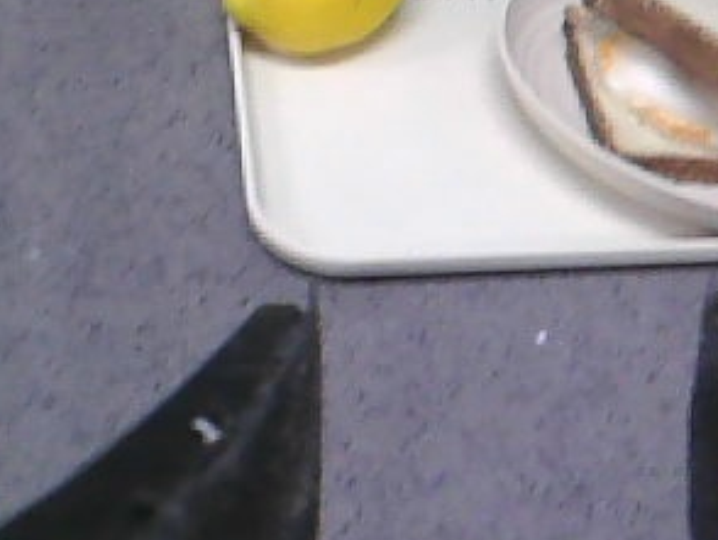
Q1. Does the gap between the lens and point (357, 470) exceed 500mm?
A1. no

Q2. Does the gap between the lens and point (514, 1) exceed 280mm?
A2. yes

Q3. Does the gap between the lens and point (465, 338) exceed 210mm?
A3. yes

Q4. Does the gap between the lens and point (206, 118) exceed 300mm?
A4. yes

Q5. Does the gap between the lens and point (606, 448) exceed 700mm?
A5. no

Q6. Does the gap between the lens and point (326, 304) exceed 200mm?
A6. yes

